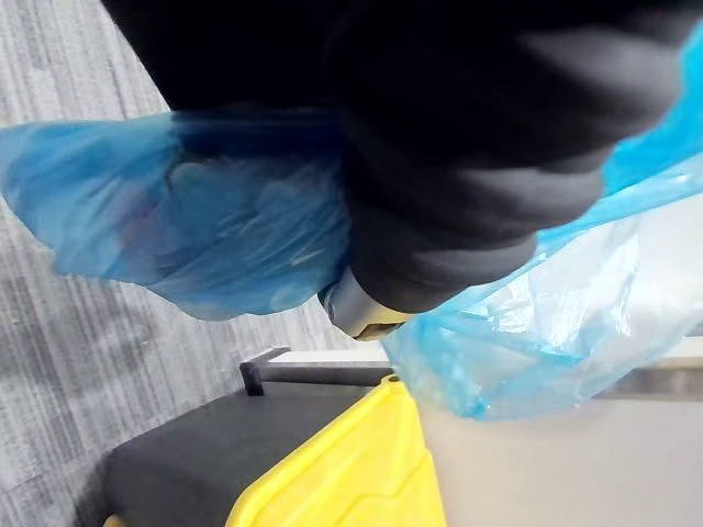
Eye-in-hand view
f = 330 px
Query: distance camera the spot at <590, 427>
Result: 35.4 centimeters
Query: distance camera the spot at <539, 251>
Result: 13.0 centimeters
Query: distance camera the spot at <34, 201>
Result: 15.1 centimeters
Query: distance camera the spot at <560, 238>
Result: 12.7 centimeters
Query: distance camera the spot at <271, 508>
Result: 25.0 centimeters
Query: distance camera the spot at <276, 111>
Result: 9.3 centimeters
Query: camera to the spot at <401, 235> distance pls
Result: 8.8 centimeters
